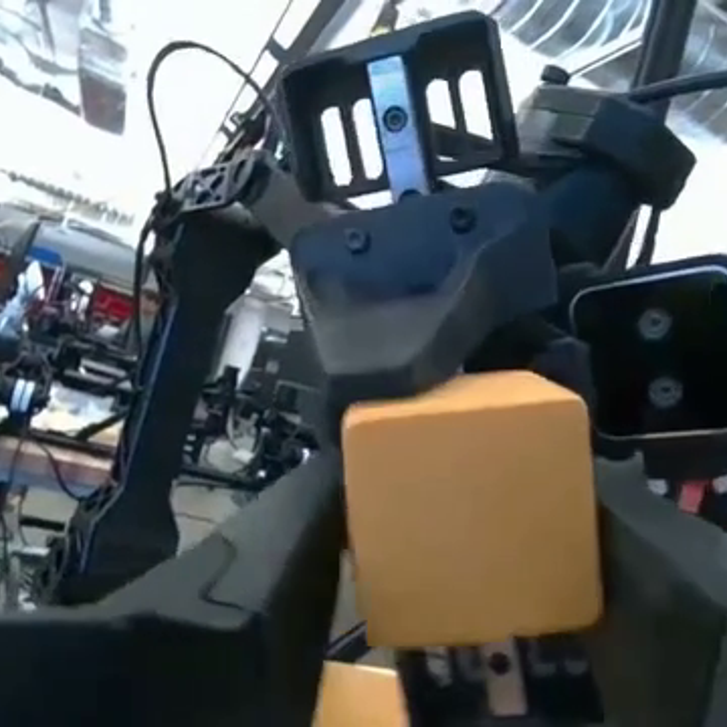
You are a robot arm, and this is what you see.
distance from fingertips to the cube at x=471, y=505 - 2.7 centimeters.
